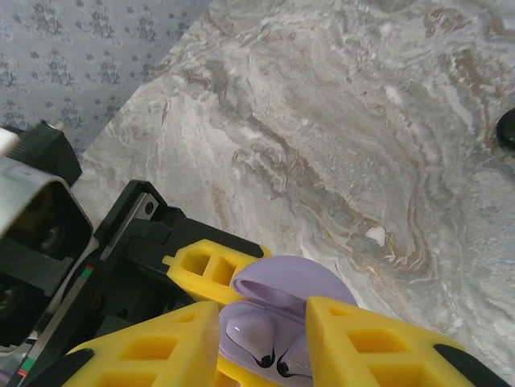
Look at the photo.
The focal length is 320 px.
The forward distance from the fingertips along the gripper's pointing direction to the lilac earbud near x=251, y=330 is 0.6 centimeters.
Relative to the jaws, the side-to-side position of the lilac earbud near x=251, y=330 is 0.3 centimeters to the left.
